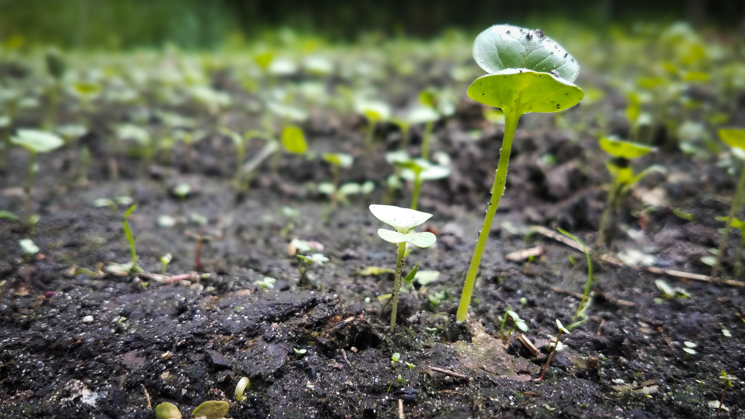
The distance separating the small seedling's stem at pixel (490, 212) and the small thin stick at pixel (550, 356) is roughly 0.027 m.
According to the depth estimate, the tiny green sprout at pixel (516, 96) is 0.081 m from the camera.
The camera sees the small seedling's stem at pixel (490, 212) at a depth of 0.089 m.
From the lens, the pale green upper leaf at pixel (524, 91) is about 0.079 m away.
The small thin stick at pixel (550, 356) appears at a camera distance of 0.088 m.
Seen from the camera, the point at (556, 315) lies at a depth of 0.104 m.
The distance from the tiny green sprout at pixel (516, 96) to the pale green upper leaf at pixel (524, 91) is 0.002 m.
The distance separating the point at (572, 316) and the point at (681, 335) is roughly 0.020 m.
